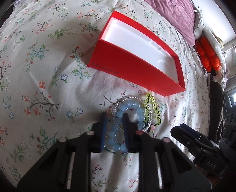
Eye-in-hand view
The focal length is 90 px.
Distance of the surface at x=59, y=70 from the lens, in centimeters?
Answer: 10.2 centimeters
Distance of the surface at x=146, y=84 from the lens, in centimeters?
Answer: 15.1 centimeters
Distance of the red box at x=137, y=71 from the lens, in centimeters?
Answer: 11.8 centimeters
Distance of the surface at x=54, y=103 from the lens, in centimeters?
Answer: 9.2 centimeters
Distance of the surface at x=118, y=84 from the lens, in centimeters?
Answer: 13.9 centimeters
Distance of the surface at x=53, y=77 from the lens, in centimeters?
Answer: 9.7 centimeters
